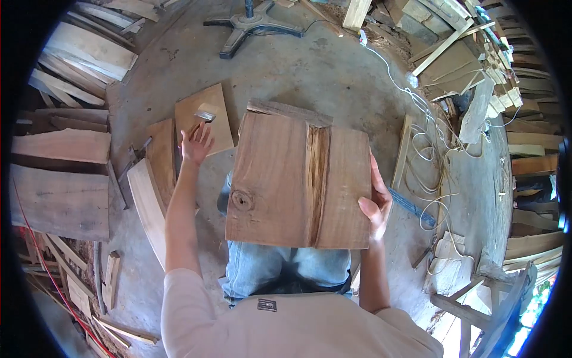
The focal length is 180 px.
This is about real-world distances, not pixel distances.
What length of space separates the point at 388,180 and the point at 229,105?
30.98 inches

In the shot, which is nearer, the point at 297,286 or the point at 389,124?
the point at 297,286

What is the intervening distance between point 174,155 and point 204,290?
60.1cm

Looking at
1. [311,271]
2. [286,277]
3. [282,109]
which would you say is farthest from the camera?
[282,109]

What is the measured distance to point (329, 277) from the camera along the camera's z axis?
1.146 feet

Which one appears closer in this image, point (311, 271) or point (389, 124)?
point (311, 271)

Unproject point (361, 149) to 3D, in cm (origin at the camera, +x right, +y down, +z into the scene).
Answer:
(10.8, -5.3, 25.9)

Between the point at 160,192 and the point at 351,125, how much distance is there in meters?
0.858

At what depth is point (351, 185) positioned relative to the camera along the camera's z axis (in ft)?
0.814

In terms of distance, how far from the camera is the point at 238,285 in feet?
1.114

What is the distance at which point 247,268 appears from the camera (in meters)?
0.314

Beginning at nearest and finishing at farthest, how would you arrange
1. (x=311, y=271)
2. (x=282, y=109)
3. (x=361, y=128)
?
1. (x=311, y=271)
2. (x=282, y=109)
3. (x=361, y=128)

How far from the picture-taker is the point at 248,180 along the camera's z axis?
0.755 feet

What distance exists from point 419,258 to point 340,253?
2.529 feet

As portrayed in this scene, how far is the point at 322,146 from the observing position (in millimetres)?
259

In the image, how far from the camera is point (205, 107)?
20.05 inches

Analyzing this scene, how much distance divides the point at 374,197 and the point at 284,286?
0.284 m

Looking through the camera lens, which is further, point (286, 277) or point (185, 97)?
point (185, 97)

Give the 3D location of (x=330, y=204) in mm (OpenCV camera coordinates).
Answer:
(55, 26, 240)

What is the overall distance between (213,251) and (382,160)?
33.36 inches

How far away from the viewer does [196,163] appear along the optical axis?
1.430ft

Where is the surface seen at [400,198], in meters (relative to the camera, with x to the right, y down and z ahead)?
(0.511, 0.063, 0.733)

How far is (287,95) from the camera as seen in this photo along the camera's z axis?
0.735m
